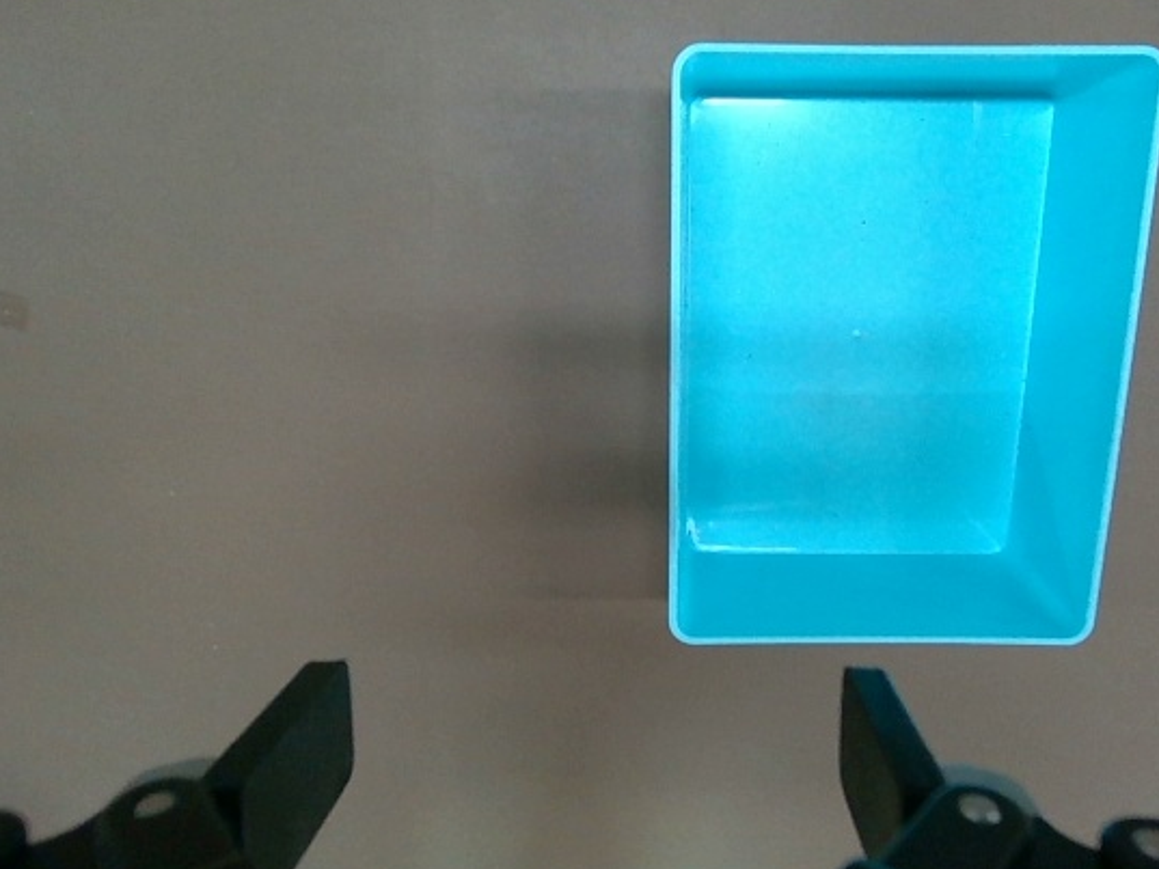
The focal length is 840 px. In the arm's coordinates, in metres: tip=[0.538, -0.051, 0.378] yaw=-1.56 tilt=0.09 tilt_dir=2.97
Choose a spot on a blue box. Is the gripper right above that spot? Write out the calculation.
Blue box: pixel (909, 225)
Where the gripper would land: (646, 358)
Offset right in the image ≈ 0.163 m
Offset up in the image ≈ 0.083 m
Image right, in the arm's axes = (cos(yaw), sin(yaw)) = (cos(-1.56), sin(-1.56)) = (0.011, -1.000)
Image up, in the arm's axes = (-sin(yaw), cos(yaw)) = (1.000, 0.011)
Move = offset right * image right + offset up * image up = 0.163 * (0.011, -1.000) + 0.083 * (1.000, 0.011) = (0.085, -0.162) m
Target = tip + move = (0.538, -0.051) + (0.085, -0.162) = (0.623, -0.213) m
Length of the move = sqrt(0.085^2 + (-0.162)^2) = 0.183 m
Lined up (within 0.02 m)? 0.183 >= 0.02, so no
